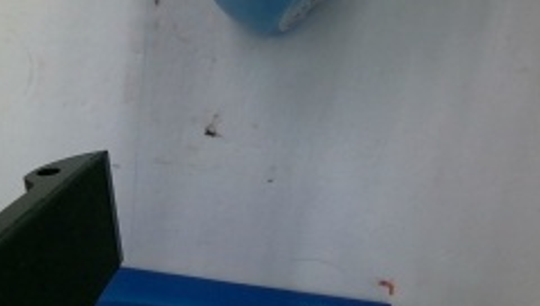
**What distance separates the surface at (28, 57) from the camera? A rough figure will do.**
approximately 28 centimetres

**Calculate the distance from the surface at (460, 250) to the surface at (511, 120). A rough figure will do.**
approximately 8 centimetres

**I want to know how far the surface at (28, 57) is from the surface at (142, 295). A rough figure will do.**
approximately 14 centimetres

**the camera and the surface at (511, 120) more than 40 centimetres apart? Reply YES or NO.**
NO

**Check whether the distance from the camera to the surface at (471, 210) is below 10 centimetres. Reply YES or NO.**
NO

**How far is the surface at (460, 250) from me, looking through this camera? A rough figure will do.**
approximately 28 centimetres

**What's the distance between the surface at (471, 210) and the surface at (457, 138)? A rough figure will do.**
approximately 4 centimetres

